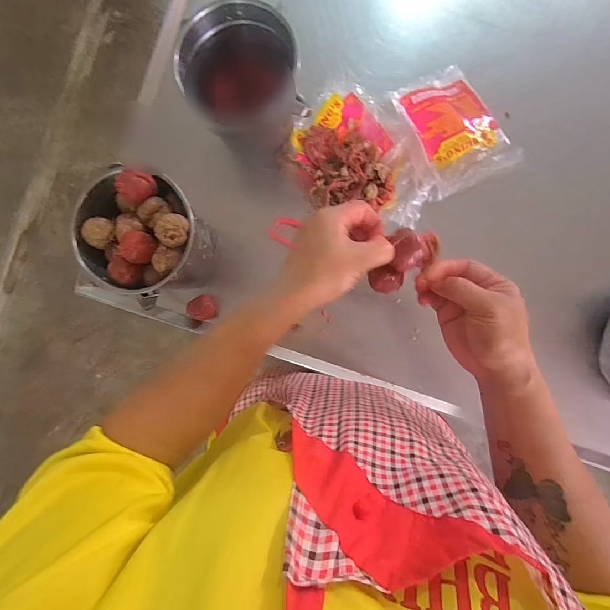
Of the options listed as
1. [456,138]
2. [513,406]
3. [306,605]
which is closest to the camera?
[306,605]

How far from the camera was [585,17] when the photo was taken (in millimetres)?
459

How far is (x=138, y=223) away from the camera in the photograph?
0.353m

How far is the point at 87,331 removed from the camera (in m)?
1.308

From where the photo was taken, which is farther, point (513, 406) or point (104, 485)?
point (513, 406)

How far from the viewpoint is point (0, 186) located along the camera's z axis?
1.359 m

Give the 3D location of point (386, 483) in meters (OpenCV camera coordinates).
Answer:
(0.058, 0.127, 0.231)

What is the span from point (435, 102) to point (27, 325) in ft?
5.183

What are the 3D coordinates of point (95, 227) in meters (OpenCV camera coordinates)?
(-0.224, -0.082, 0.347)

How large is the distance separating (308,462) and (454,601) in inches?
4.18

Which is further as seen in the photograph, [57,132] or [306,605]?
[57,132]

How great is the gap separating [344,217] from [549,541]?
0.320 m

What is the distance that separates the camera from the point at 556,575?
20.9 centimetres

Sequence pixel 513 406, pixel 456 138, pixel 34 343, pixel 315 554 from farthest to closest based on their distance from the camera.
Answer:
1. pixel 34 343
2. pixel 456 138
3. pixel 513 406
4. pixel 315 554

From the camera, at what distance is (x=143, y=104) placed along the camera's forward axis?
47.9 cm

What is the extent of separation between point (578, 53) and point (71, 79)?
168.9 centimetres

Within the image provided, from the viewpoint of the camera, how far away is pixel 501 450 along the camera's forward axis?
296 mm

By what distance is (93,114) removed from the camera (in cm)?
135.3

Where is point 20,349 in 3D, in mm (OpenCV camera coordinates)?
(-1137, 178, 1299)

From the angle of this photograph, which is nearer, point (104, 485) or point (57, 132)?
point (104, 485)

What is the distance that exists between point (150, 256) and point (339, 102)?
31.4cm

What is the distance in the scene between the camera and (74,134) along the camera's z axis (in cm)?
134.0

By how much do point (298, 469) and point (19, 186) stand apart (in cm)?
175.8
